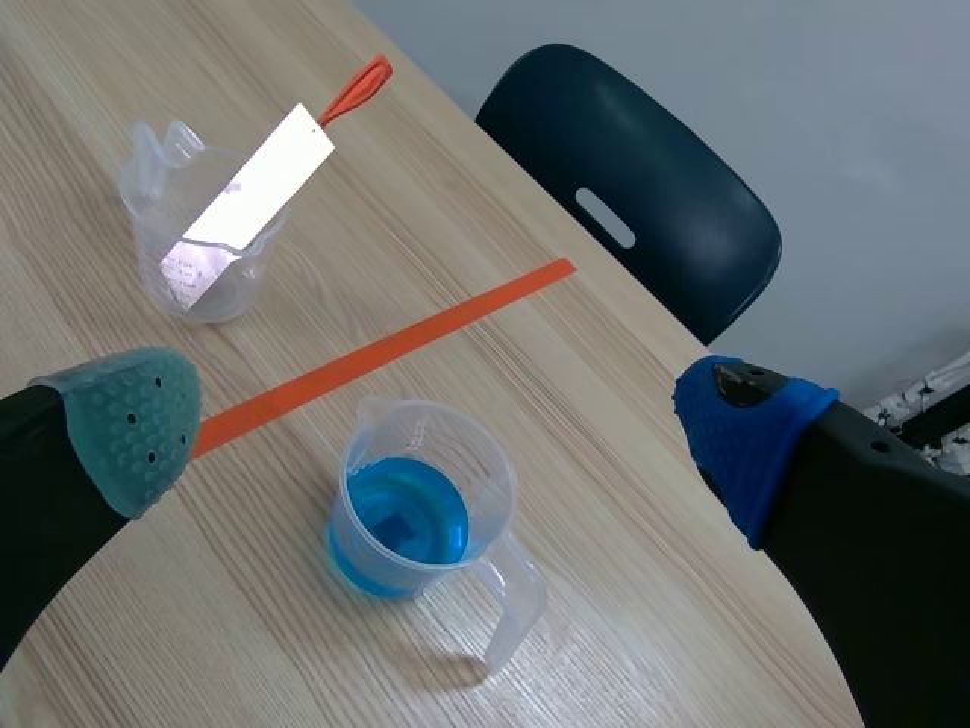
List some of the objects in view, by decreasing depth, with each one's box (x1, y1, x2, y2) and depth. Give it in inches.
dark blue chair: [476, 46, 781, 344]; 27.7 in
clear plastic measuring cup: [118, 121, 286, 323]; 14.7 in
orange tape strip: [192, 259, 576, 458]; 14.4 in
measuring cup with blue liquid: [327, 399, 546, 673]; 14.3 in

